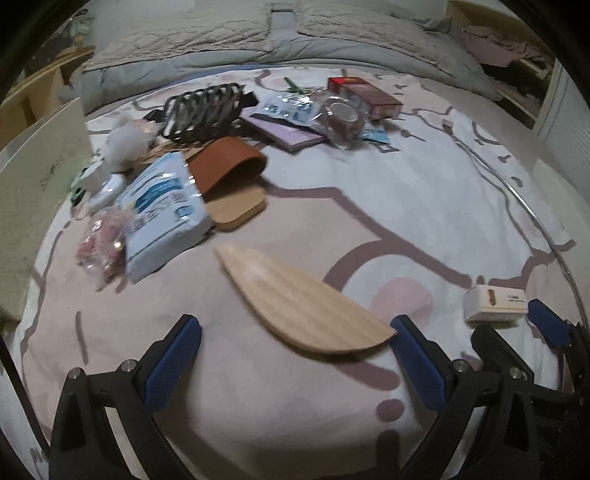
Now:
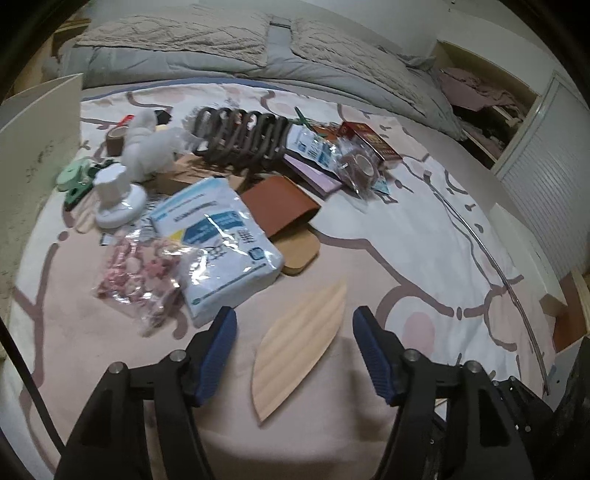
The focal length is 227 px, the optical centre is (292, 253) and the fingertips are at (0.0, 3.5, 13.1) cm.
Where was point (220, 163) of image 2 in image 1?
[186, 141]
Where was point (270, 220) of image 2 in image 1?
[206, 180]
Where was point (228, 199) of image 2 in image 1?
[174, 168]
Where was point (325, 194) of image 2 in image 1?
[292, 148]
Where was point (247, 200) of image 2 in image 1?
[193, 166]
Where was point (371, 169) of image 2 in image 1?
[354, 115]
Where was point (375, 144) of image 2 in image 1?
[365, 93]
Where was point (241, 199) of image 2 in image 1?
[188, 166]
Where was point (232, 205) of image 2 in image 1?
[177, 172]
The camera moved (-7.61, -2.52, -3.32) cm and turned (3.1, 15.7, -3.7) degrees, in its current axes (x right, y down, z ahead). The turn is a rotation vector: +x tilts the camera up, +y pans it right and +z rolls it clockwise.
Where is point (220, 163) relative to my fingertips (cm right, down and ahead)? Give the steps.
Same point in image 1: (186, 141)
Lens distortion: too large to triangulate
Estimated depth: about 18.5 cm
Right of the camera: about -6.5 cm
Down from the camera: about -8.0 cm
Offset = (right, down, depth) - fingertips = (-6.5, -8.0, 18.5) - (0.0, 3.5, 13.1) = (-6.5, -11.5, 5.4) cm
Between the fingers? no
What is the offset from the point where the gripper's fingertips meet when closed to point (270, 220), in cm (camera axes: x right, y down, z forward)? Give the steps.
Same point in image 1: (206, 180)
Lens distortion: small
Corrected for the turn = (206, 180) rotated by (-3.1, -15.7, 3.7) degrees = (133, 175)
Disparity in x = 133 - 270 = -137 px
Pixels from centre = 133 - 292 = -159 px
Depth = (focal length * move right - pixels from centre * move ahead) / disparity = (227 * (-7.61) - (-159) * (-3.32)) / (-137) = (-1727.47 - 527.88) / (-137) = -2255.35 / (-137) = 16.5 cm
Right of the camera = (x - centre x) * depth / focal length = (270 - 292) * 16.5 / 227 = -1.6 cm
Down from the camera = (y - centre y) * depth / focal length = (220 - 253) * 16.5 / 227 = -2.4 cm
Offset = (right, down, depth) - fingertips = (-1.6, -2.4, 16.5) - (0.0, 3.5, 13.1) = (-1.6, -5.9, 3.4) cm
Between the fingers? no
